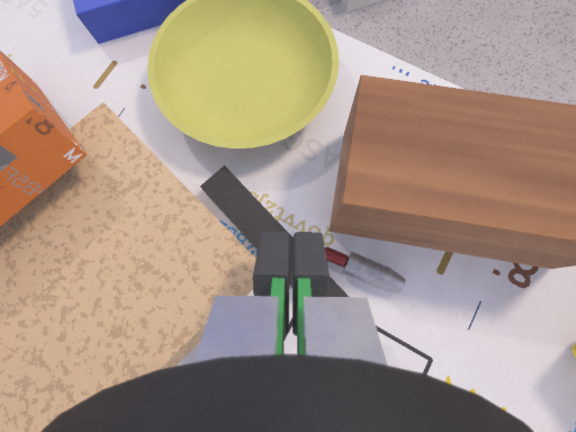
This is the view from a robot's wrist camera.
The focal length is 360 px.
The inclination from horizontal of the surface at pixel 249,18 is 38 degrees.
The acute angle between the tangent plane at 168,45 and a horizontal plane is 55 degrees.
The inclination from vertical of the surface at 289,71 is 88 degrees.
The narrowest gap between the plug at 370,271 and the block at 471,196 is 0.3 inches.
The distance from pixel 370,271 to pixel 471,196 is 1.9 inches.
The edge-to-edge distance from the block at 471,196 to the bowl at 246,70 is 0.4 inches.
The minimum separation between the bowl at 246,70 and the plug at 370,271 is 1.9 inches.
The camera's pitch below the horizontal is 76 degrees.
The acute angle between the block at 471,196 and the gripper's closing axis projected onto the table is 9 degrees.
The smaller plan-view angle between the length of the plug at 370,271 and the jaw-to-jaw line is 23 degrees.
